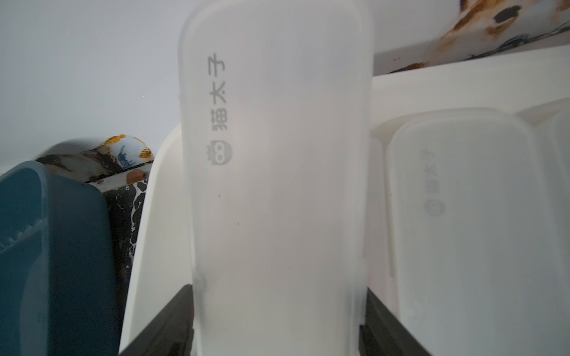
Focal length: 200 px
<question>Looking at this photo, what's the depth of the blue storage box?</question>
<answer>approximately 164 millimeters</answer>
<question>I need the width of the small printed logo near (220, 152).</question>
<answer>approximately 12 millimeters</answer>
